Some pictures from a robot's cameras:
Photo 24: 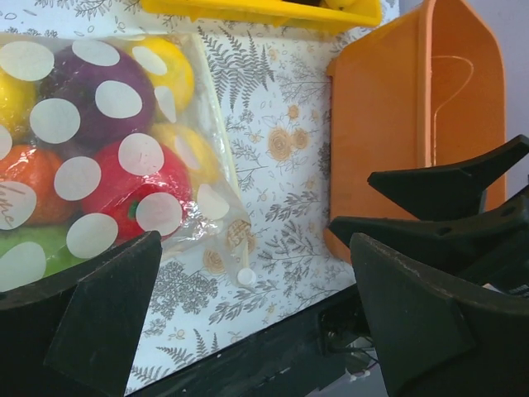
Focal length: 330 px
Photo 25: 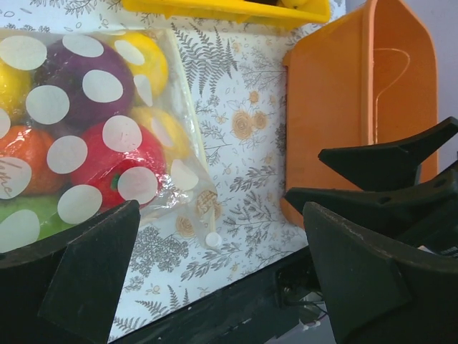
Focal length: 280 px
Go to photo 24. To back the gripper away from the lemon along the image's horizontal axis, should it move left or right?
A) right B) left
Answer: A)
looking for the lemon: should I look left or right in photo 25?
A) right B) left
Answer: B)
